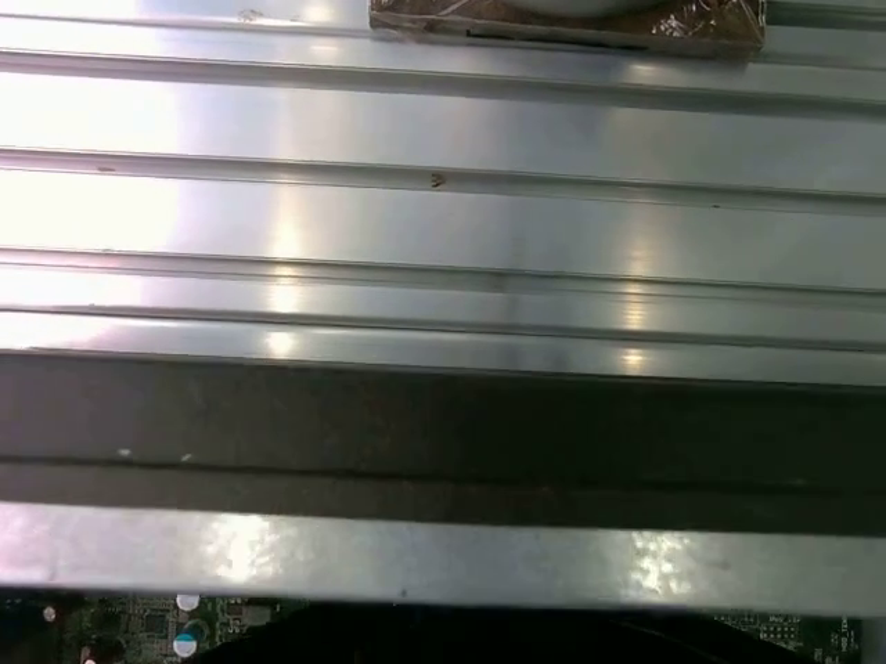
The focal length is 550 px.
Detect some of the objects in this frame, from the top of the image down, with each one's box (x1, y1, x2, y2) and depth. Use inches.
green circuit board: [60, 596, 306, 664], 7.4 in
green circuit board: [717, 613, 861, 664], 7.6 in

